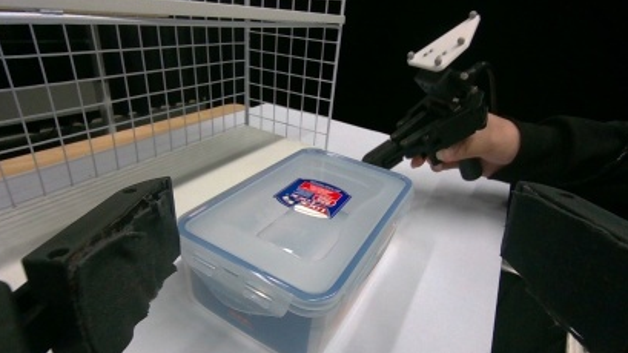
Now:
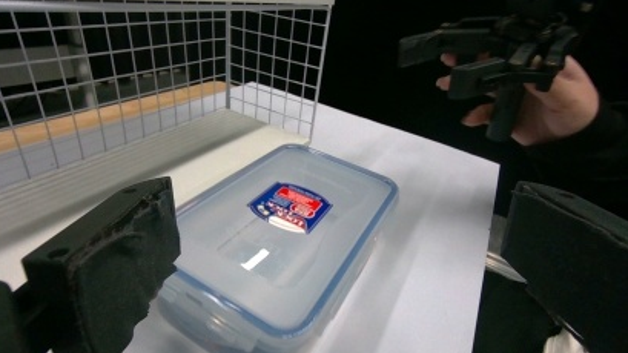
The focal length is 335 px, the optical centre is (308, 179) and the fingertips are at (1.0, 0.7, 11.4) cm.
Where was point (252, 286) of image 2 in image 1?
[283, 259]
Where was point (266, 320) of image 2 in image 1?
[297, 286]
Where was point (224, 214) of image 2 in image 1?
[254, 203]
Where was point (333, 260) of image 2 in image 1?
[356, 239]
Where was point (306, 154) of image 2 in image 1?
[324, 156]
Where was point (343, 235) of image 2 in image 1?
[363, 220]
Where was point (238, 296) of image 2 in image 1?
[270, 267]
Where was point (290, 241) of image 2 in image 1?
[315, 224]
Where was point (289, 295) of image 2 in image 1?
[317, 267]
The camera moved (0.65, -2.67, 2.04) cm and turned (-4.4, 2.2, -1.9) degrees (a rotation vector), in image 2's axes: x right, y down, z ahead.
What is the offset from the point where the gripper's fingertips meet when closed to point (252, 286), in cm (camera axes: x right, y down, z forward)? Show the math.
In image 1: (283, 259)
Lens distortion: small
Corrected for the turn = (283, 259) rotated by (4.4, -2.2, 1.9) degrees = (268, 231)
Disparity in y = 231 − 286 = -55 px
Pixels from centre = 231 − 179 = 52 px
Depth = (focal length × move down − pixels from centre × move ahead) / disparity = (335 × (-2.67) − 52 × 2.04) / (-55) = (-894.45 − 106.08) / (-55) = -1000.53 / (-55) = 18.2 cm
Right of the camera = (x − centre x) × depth / focal length = (252 − 308) × 18.2 / 335 = -3.0 cm
Down from the camera = (y − centre y) × depth / focal length = (286 − 179) × 18.2 / 335 = 5.8 cm
From the fingertips = (right, down, depth) − fingertips = (-3.0, 5.8, 18.2) − (1.0, 0.7, 11.4) = (-4.0, 5.1, 6.8) cm
If I closed now, would that point be between the fingertips? no
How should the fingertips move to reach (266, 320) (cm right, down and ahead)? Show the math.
In image 1: (297, 286)
Lens distortion: small
Corrected for the turn = (297, 286) rotated by (4.4, -2.2, 1.9) degrees = (281, 258)
Disparity in y = 258 − 320 = -62 px
Pixels from centre = 258 − 179 = 79 px
Depth = (focal length × move down − pixels from centre × move ahead) / disparity = (335 × (-2.67) − 79 × 2.04) / (-62) = (-894.45 − 161.16) / (-62) = -1055.61 / (-62) = 17.0 cm
Right of the camera = (x − centre x) × depth / focal length = (266 − 308) × 17.0 / 335 = -2.1 cm
Down from the camera = (y − centre y) × depth / focal length = (320 − 179) × 17.0 / 335 = 7.2 cm
From the fingertips = (right, down, depth) − fingertips = (-2.1, 7.2, 17.0) − (1.0, 0.7, 11.4) = (-3.1, 6.5, 5.6) cm
If I closed now, would that point be between the fingertips? no
